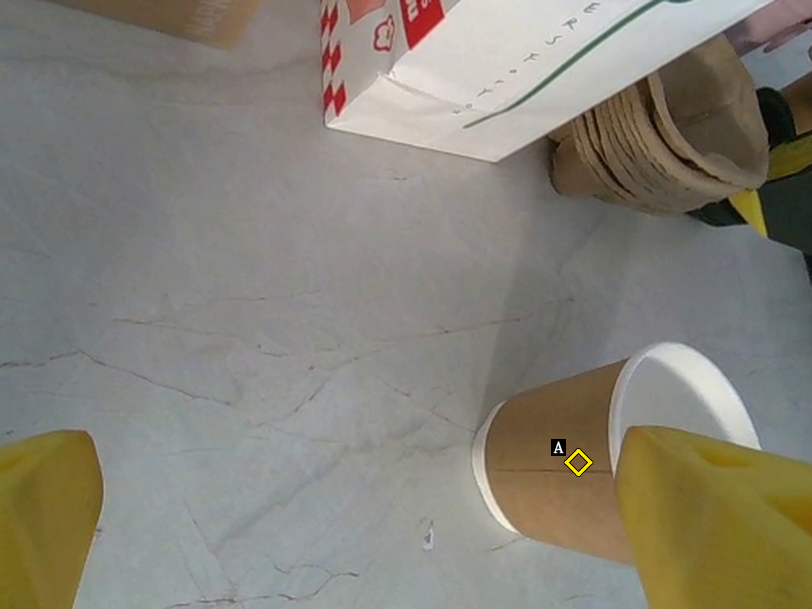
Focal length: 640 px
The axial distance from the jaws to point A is 0.102 m.
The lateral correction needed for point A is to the right.
